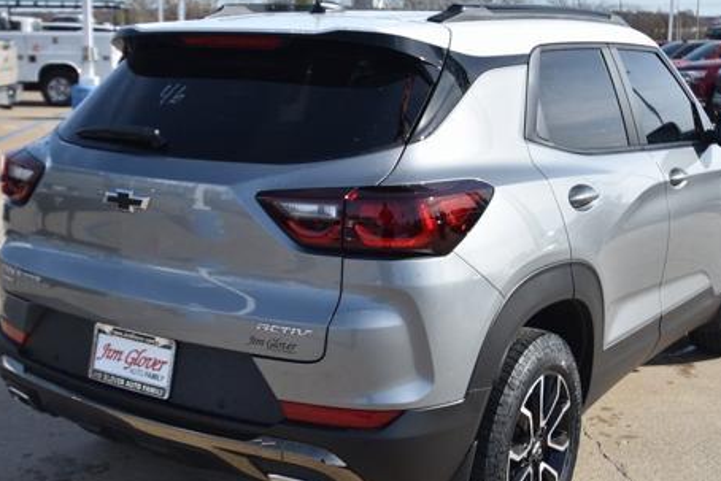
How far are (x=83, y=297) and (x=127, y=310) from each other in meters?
0.20

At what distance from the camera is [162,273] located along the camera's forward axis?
279 centimetres

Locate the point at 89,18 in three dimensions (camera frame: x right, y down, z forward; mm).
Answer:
(-4991, -4095, 17896)

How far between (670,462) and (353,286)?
6.96ft

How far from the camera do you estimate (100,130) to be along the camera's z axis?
3.12 metres

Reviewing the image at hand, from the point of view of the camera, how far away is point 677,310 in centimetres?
420

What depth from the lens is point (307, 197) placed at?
8.48ft

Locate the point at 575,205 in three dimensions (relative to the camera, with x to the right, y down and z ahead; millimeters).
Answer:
(719, -117, 3218)

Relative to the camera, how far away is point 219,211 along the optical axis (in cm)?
269

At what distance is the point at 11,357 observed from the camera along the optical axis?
3.23 metres

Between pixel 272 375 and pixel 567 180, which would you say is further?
pixel 567 180

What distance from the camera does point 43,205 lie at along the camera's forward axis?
3.12 metres

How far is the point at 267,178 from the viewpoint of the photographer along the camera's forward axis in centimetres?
265

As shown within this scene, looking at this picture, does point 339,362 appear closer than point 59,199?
Yes

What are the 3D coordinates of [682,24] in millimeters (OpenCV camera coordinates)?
(24298, -16307, 73187)

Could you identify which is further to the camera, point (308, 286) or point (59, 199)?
point (59, 199)

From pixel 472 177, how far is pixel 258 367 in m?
0.81

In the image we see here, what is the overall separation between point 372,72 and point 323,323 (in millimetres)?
758

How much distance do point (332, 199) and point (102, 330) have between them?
882 millimetres

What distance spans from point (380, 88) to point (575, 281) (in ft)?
3.17

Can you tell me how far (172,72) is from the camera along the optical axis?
3.11 meters
